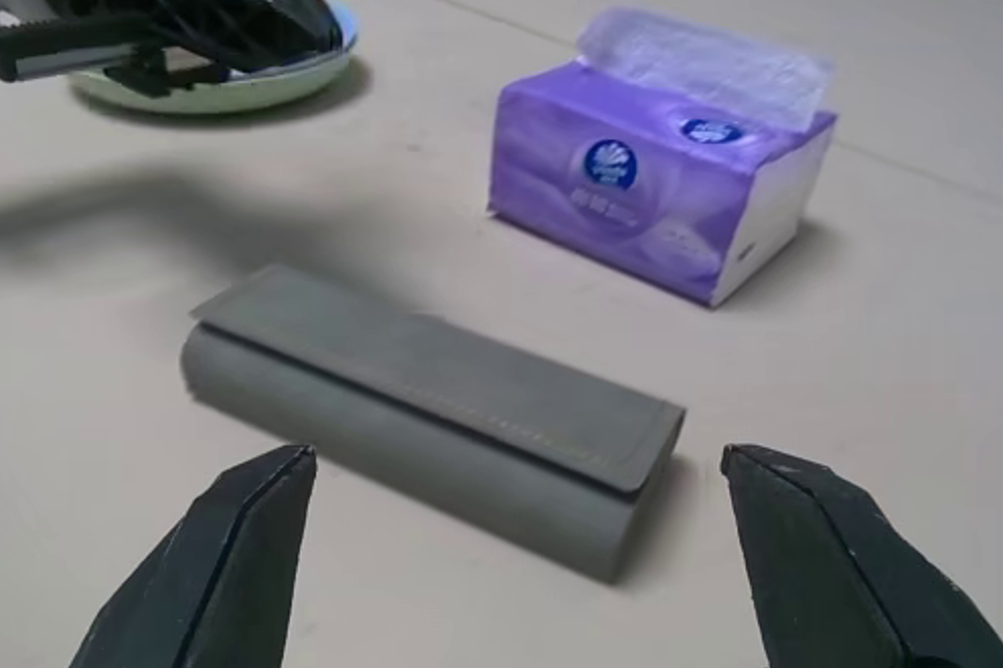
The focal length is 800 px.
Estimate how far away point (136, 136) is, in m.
0.438
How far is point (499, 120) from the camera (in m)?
0.352
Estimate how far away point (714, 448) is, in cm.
26.2
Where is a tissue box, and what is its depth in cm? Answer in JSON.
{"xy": [669, 189], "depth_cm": 31.3}
